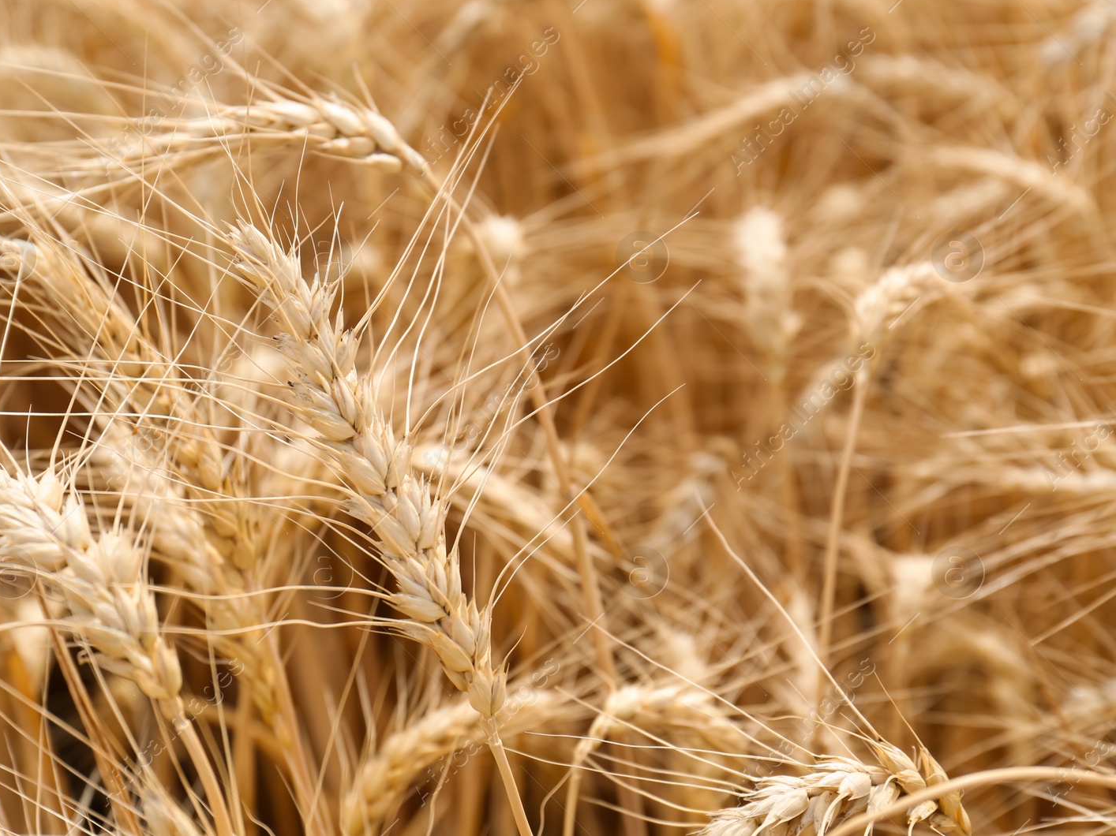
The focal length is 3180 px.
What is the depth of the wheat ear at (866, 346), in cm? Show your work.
Opposite edges: (943, 279), (819, 654)
Actual span ≈ 7.8 cm
Span in the image = √((943 - 819)² + (654 - 279)²) = 395 px
Distance = focal length × actual span / span in the image = 3180 × 7.8 / 395 = 62.8 cm
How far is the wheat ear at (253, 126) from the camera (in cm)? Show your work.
Opposite edges: (78, 167), (427, 163)
Actual span ≈ 6.5 cm
Span in the image = √((427 - 78)² + (167 - 163)²) = 349 px
Distance = focal length × actual span / span in the image = 3180 × 6.5 / 349 = 59.2 cm
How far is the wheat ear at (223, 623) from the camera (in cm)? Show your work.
Opposite edges: (98, 417), (330, 823)
Actual span ≈ 8.6 cm
Span in the image = √((330 - 98)² + (823 - 417)²) = 468 px
Distance = focal length × actual span / span in the image = 3180 × 8.6 / 468 = 58.4 cm
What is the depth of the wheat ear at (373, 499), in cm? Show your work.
Opposite edges: (252, 225), (491, 716)
Actual span ≈ 9.4 cm
Span in the image = √((491 - 252)² + (716 - 225)²) = 546 px
Distance = focal length × actual span / span in the image = 3180 × 9.4 / 546 = 54.7 cm
